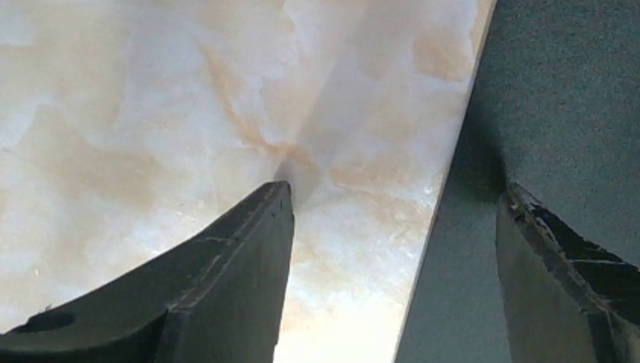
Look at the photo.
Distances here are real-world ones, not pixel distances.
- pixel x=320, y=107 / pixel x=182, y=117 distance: 1.2 in
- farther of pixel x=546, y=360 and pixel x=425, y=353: pixel x=425, y=353
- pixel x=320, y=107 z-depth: 5.6 in
